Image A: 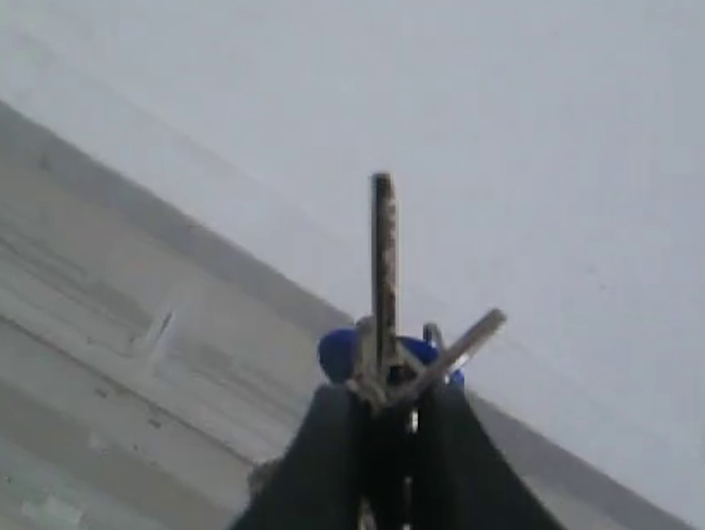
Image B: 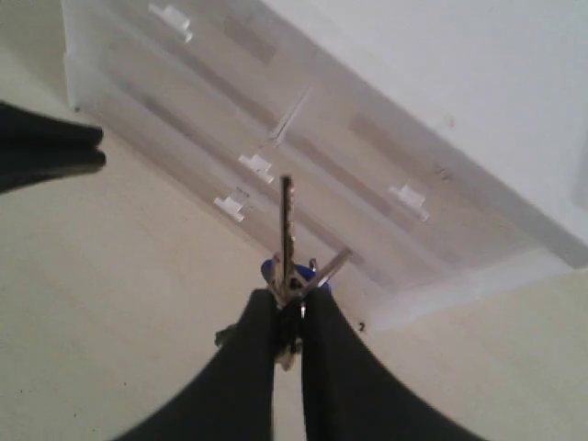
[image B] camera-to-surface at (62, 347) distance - 33.6 cm.
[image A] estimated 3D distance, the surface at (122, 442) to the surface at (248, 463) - 6.1 cm.
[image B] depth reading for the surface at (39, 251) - 36.0 cm.
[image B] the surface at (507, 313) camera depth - 49.9 cm.
